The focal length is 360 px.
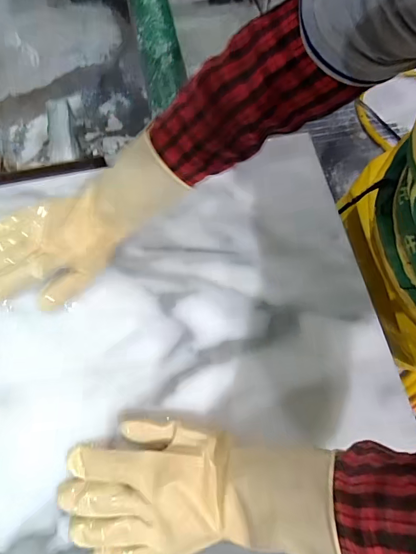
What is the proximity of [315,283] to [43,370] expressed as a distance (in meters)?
0.336

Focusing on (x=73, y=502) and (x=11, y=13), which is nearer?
(x=73, y=502)

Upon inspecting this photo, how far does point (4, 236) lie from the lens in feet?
1.430

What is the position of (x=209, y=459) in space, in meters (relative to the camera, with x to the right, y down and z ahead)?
(0.000, 0.165, 0.391)

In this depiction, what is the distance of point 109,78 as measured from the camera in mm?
1273

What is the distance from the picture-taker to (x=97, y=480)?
1.341 feet

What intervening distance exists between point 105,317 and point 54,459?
148mm

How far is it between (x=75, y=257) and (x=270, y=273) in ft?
0.777

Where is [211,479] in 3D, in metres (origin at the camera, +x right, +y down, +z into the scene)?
(0.001, 0.178, 0.381)

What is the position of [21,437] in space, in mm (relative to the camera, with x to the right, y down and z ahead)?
(-199, 163, 421)

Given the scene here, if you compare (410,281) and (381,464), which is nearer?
(381,464)

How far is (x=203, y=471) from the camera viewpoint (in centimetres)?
38.3

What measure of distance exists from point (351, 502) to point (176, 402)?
0.196m

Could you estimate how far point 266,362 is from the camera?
0.451 m

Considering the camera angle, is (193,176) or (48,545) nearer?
(193,176)

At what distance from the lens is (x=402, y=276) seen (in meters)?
0.435

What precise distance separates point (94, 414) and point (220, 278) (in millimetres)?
205

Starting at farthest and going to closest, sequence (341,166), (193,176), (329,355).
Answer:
(341,166)
(329,355)
(193,176)

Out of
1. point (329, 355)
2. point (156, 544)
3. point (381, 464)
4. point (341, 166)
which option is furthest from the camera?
point (341, 166)

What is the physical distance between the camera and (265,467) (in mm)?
351

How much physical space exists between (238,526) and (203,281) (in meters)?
0.229

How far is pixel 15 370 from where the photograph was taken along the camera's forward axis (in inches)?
16.77

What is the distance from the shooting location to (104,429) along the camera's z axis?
1.399 feet
